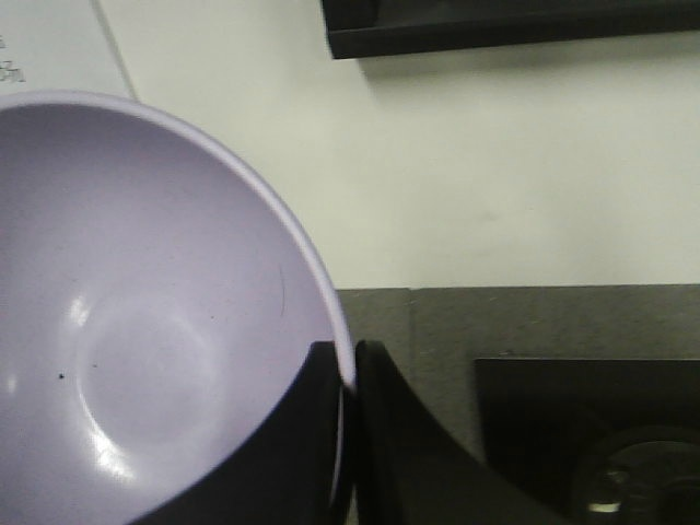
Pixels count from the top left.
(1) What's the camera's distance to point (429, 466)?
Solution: 0.072m
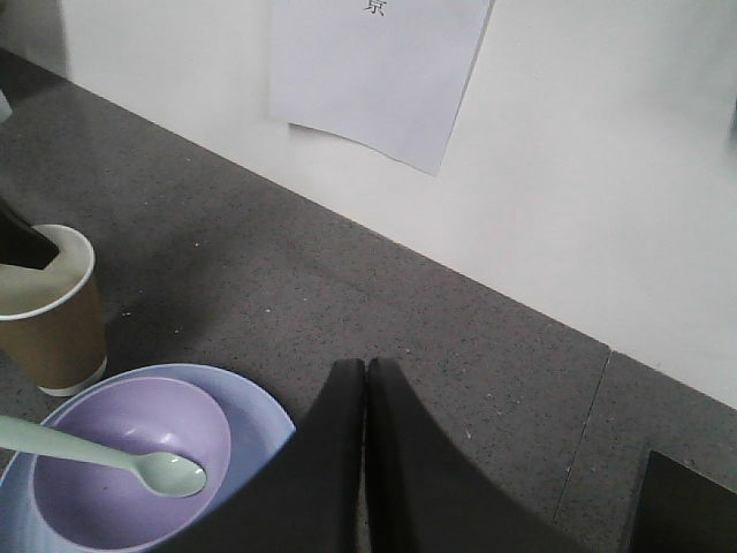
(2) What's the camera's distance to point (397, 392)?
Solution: 0.100m
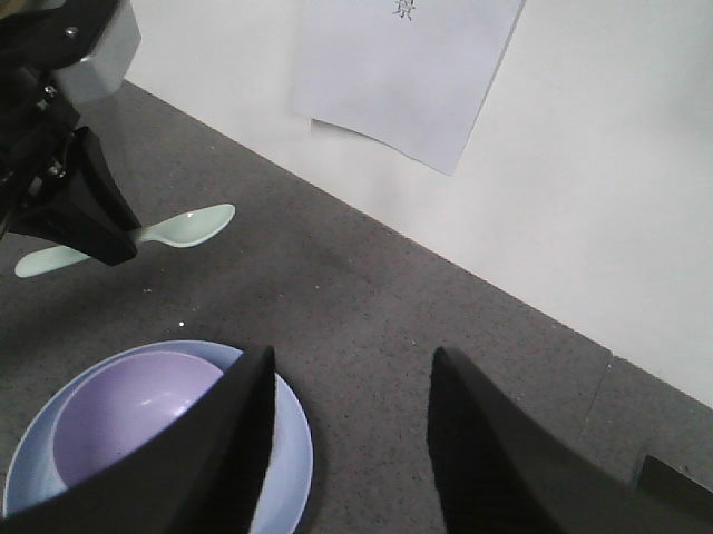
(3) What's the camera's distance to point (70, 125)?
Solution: 0.294m
